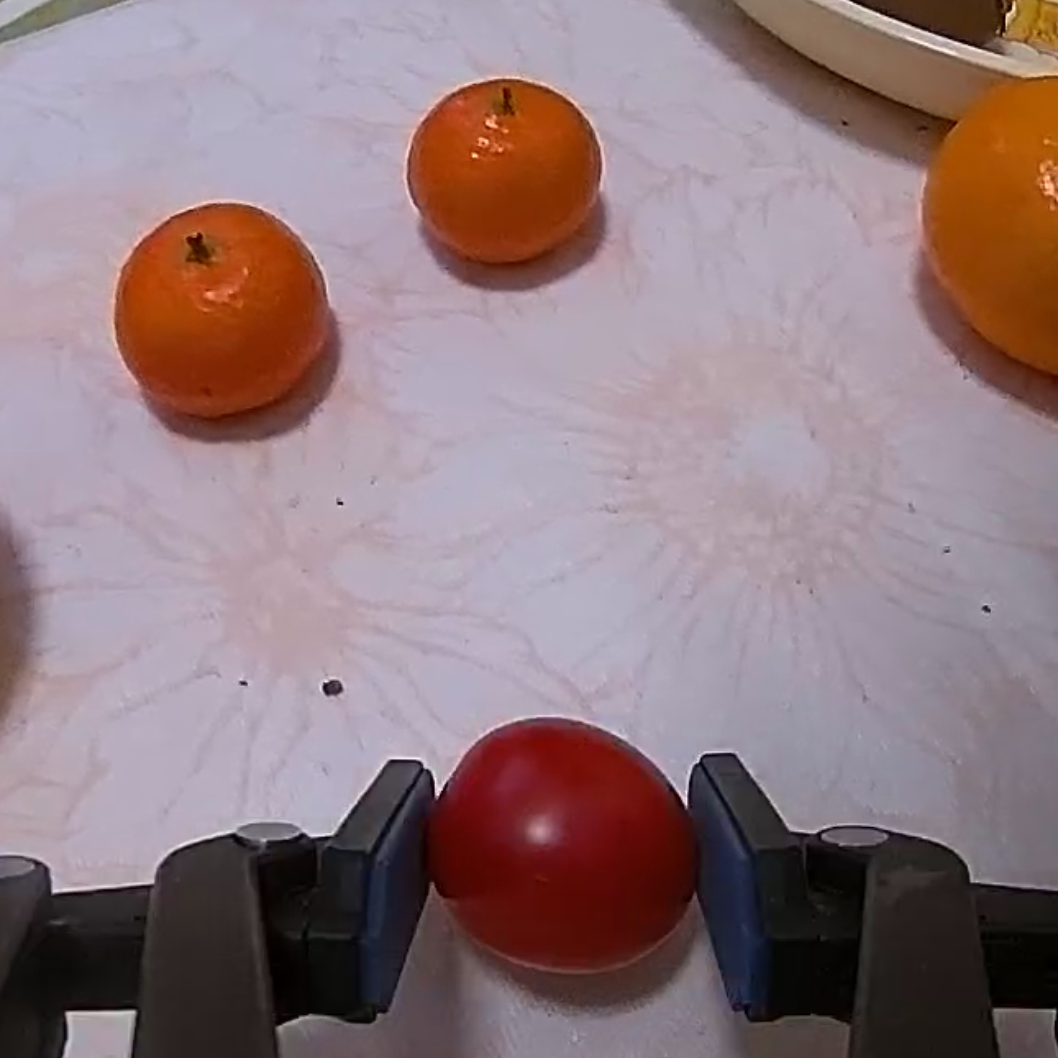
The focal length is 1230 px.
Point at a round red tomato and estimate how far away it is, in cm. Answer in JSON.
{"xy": [565, 835], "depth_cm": 13.4}
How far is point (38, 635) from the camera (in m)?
0.189
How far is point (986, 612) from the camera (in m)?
0.192
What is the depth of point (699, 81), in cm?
26.7
